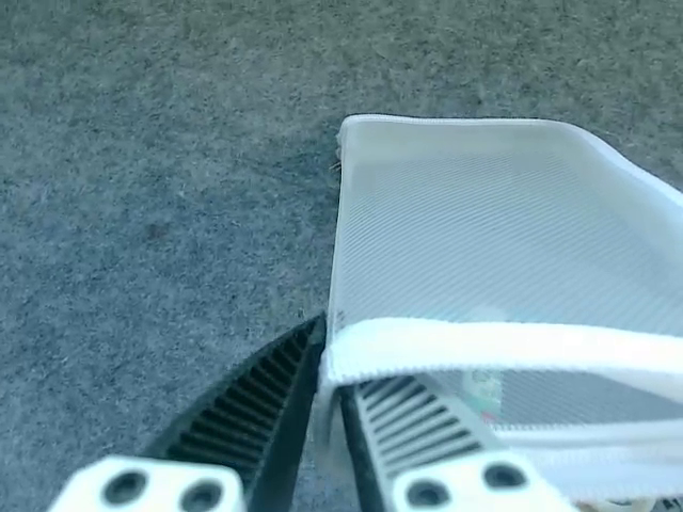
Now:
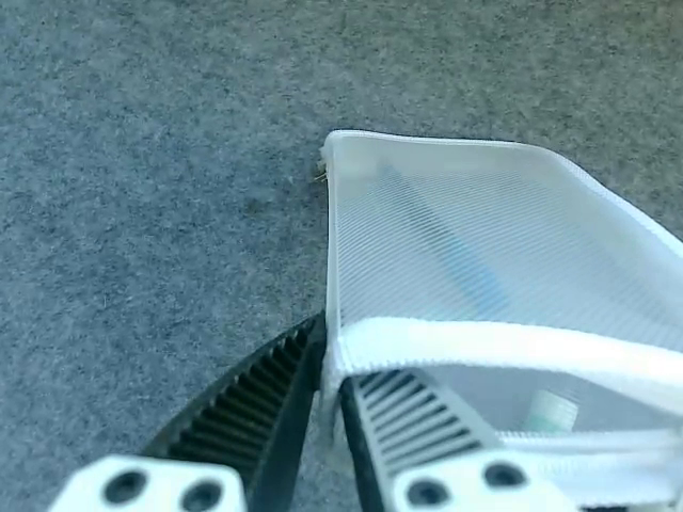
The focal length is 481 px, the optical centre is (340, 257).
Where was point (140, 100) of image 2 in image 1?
[17, 169]
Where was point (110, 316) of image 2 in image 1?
[53, 382]
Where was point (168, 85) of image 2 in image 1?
[39, 146]
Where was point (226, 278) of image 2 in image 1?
[151, 309]
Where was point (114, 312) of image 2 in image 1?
[56, 377]
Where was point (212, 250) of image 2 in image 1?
[129, 286]
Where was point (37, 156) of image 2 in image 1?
out of view
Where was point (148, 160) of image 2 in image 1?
[42, 223]
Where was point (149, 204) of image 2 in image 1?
[56, 264]
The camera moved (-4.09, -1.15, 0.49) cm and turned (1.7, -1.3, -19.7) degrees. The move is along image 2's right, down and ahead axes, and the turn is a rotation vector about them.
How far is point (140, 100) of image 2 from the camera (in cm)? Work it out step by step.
Same point in image 1: (17, 169)
Lens distortion: small
Corrected for the turn = (17, 169) rotated by (-1.7, 1.3, 19.7) degrees = (80, 85)
Parallax in x = 80 − 140 = -60 px
Pixels from centre = 80 − 340 = -260 px
Depth = (focal length × move right − pixels from centre × move ahead) / parallax = (481 × (-4.09) − (-260) × 0.49) / (-60) = (-1967.29 − (-127.4)) / (-60) = -1839.89 / (-60) = 30.7 cm
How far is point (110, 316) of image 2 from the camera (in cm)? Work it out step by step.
Same point in image 1: (53, 382)
Lens distortion: small
Corrected for the turn = (53, 382) rotated by (-1.7, 1.3, 19.7) degrees = (39, 294)
Parallax in x = 39 − 110 = -71 px
Pixels from centre = 39 − 340 = -301 px
Depth = (focal length × move right − pixels from centre × move ahead) / parallax = (481 × (-4.09) − (-301) × 0.49) / (-71) = (-1967.29 − (-147.49)) / (-71) = -1819.8 / (-71) = 25.6 cm
